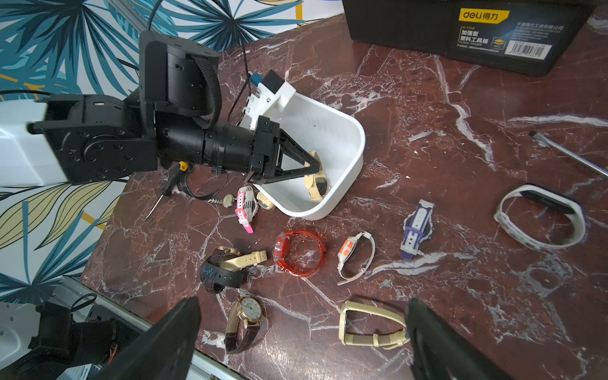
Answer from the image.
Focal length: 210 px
| Cam-frame TCP up/down to face the beige watch seen at x=387, y=341 | down |
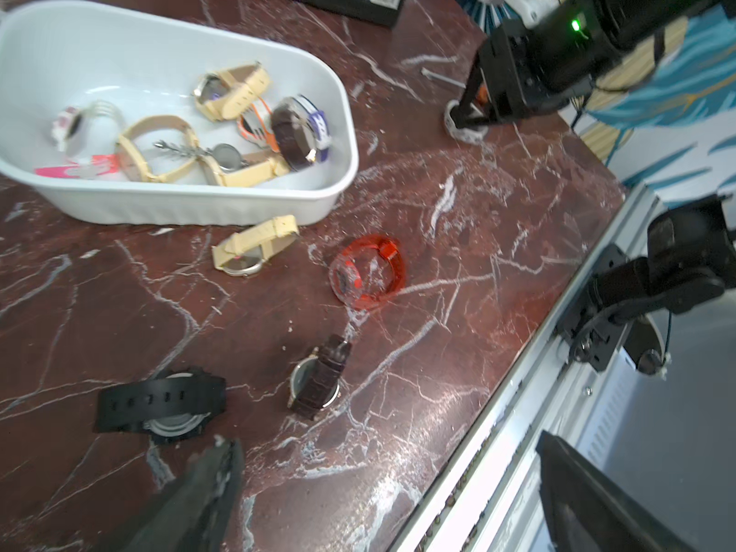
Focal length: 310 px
| Cam-frame TCP up/down to face the white storage box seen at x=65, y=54 | up |
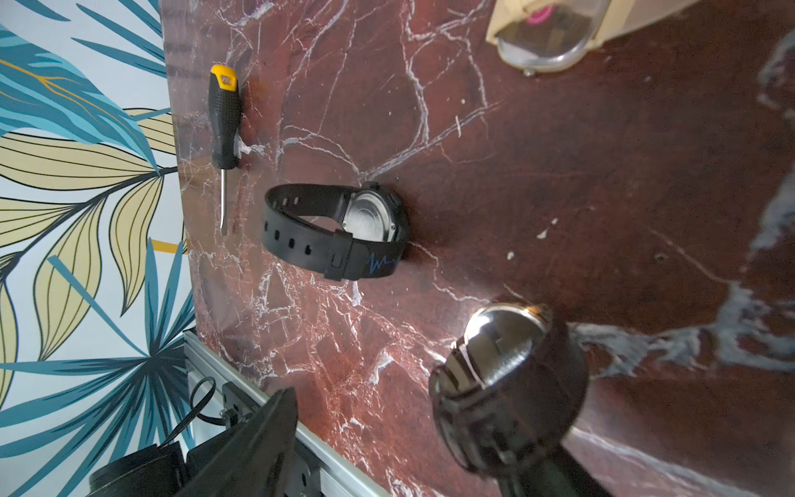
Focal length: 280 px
| Cam-frame TCP up/down to face the dark watch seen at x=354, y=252 | up |
